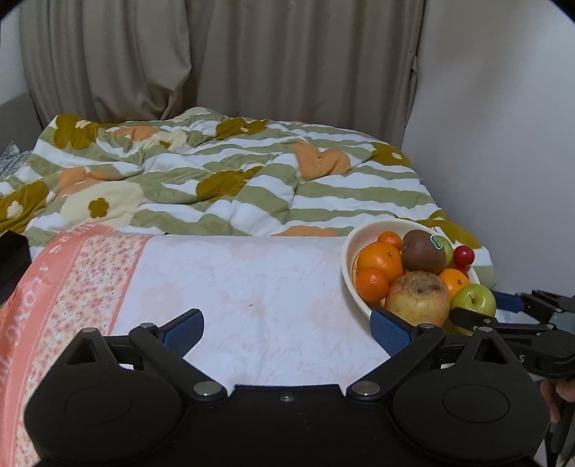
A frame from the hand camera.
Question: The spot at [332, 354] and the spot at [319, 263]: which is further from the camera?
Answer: The spot at [319, 263].

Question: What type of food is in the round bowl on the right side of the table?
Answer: fruit

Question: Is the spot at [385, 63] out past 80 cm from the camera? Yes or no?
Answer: Yes.

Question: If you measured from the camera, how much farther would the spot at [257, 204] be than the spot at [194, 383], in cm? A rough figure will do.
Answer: 58 cm.

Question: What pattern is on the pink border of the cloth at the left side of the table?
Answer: floral

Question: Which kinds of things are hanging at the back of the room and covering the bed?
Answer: curtains and a bedspread

